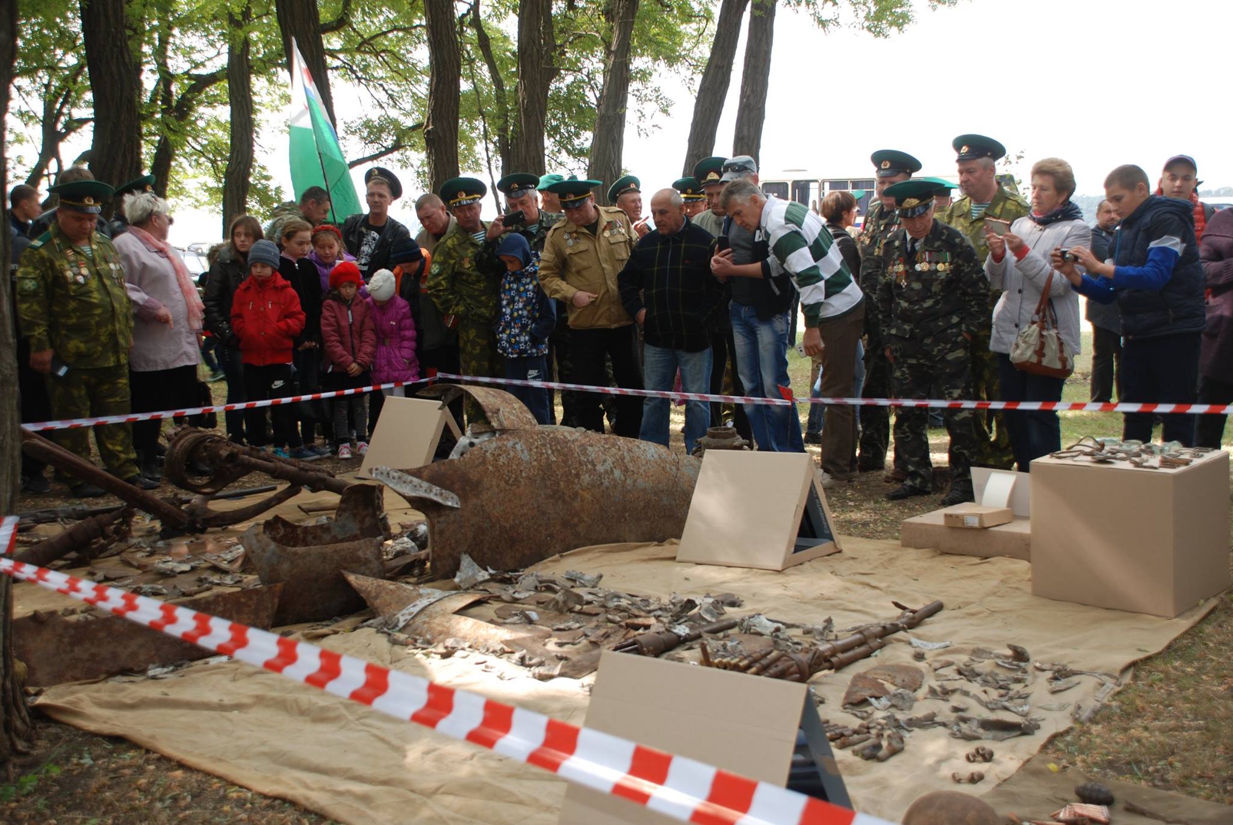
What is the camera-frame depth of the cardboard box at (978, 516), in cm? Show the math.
Opposite edges: (943, 516), (1013, 516)
Physical span across the line of sight: about 37.2 cm
Span in pixels = 1013 - 943 = 70 px
Focal length: about 1020 px
Distance from the camera = focal length * physical span / span in pixels = 1020 * 37.2 / 70 = 542.1 cm
